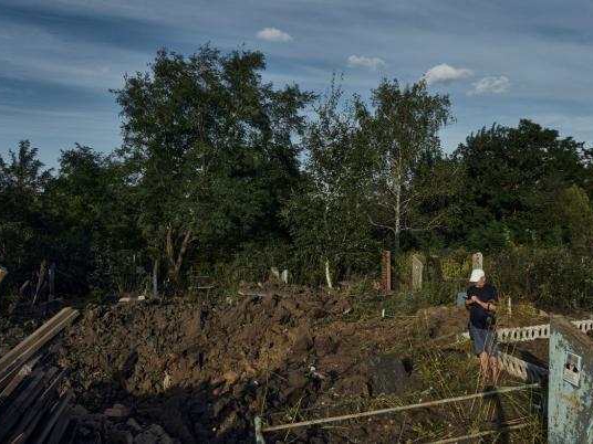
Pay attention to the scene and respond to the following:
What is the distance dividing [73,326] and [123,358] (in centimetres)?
178

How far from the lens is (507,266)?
36.9ft

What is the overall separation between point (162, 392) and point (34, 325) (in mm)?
3693

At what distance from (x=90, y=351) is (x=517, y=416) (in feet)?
22.7

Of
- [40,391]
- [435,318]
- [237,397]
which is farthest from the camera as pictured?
[435,318]

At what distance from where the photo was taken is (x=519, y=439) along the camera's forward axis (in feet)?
17.0

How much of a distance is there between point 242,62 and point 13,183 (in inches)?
288

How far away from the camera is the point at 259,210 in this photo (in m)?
15.1

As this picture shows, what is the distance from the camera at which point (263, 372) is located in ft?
26.0

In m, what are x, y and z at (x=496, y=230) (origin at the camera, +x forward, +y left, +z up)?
(22.70, -8.41, -0.35)

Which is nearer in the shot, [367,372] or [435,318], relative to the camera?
[367,372]

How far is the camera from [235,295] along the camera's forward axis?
12680 mm

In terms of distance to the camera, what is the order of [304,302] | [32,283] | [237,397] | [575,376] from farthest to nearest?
[32,283]
[304,302]
[237,397]
[575,376]

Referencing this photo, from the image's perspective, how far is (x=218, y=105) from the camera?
15898mm

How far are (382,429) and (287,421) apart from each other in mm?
1116

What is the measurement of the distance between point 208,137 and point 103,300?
18.0 ft

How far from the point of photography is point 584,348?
4.04 metres

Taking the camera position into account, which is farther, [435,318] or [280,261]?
[280,261]

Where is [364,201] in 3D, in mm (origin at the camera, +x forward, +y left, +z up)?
(15000, -1882, 566)

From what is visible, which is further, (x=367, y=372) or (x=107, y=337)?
(x=107, y=337)

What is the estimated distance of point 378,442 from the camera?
213 inches

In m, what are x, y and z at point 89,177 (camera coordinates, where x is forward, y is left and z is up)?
(19.22, 7.21, 1.56)

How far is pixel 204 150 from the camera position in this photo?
15188 millimetres
